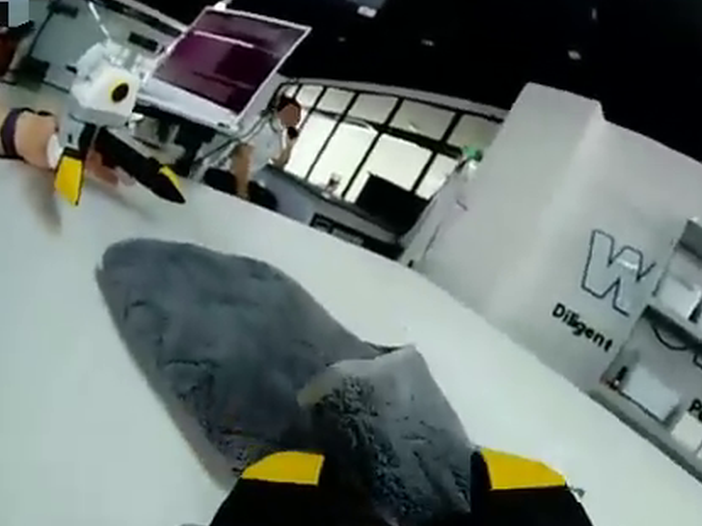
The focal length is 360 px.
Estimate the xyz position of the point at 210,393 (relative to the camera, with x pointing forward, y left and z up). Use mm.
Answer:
(153, 68, -60)

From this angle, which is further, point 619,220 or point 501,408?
point 619,220

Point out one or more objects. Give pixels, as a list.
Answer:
- towel (257,349)

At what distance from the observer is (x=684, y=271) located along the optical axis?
166.0 cm

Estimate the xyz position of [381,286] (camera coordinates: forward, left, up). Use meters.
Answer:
(0.689, -0.059, -0.046)

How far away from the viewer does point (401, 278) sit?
0.919 metres

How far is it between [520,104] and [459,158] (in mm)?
1204

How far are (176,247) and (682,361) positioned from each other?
2732 mm

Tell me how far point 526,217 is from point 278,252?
2.353 meters

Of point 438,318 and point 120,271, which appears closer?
point 120,271

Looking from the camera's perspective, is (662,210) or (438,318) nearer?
(438,318)

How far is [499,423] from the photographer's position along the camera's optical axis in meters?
0.337

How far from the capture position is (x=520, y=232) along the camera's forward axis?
7.921 feet

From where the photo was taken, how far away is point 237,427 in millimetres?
147

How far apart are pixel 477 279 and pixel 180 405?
2.605 metres

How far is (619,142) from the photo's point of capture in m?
2.175

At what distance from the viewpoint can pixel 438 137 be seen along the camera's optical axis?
4.020m

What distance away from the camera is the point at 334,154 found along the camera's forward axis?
17.189ft
